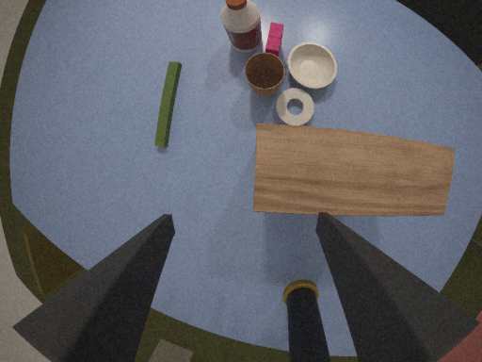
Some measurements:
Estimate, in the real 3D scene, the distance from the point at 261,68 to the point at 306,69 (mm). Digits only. 90
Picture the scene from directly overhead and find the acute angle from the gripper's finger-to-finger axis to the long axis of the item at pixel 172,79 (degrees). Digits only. 79
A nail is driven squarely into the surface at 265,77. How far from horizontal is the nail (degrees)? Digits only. 90
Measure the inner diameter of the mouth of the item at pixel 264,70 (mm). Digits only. 61
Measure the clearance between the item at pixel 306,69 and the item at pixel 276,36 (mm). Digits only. 18
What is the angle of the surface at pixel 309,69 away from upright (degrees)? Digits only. 90
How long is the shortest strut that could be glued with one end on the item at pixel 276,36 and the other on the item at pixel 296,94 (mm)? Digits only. 52
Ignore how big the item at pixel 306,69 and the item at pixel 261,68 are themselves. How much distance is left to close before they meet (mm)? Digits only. 18
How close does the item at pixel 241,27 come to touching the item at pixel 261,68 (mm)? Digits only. 44
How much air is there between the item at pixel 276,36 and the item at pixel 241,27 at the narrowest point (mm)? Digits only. 19
